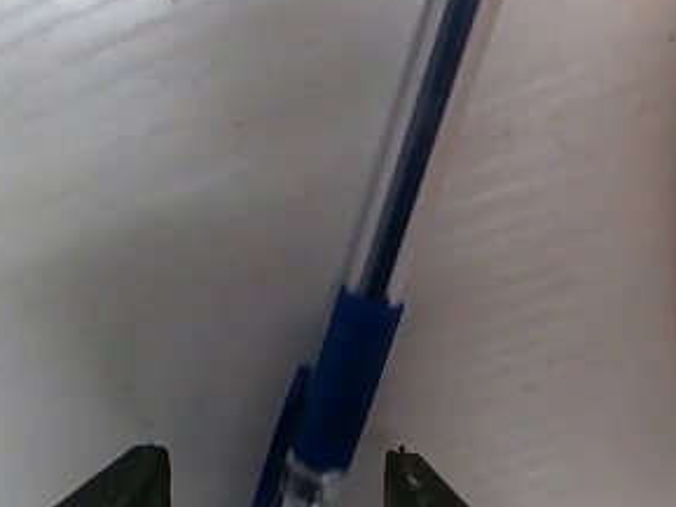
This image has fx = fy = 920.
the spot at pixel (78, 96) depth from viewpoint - 5.3 inches
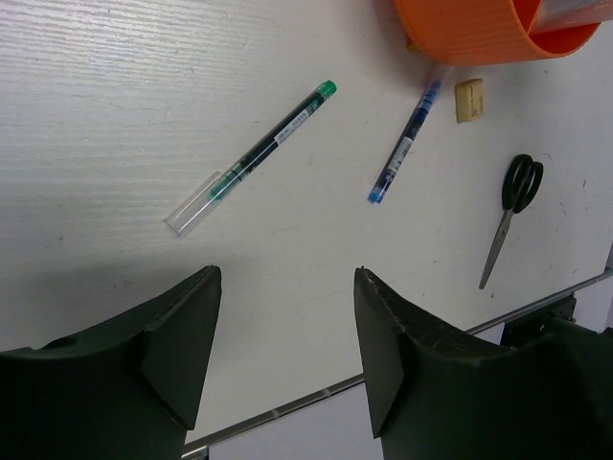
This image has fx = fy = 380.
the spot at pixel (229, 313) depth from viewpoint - 10.3 inches
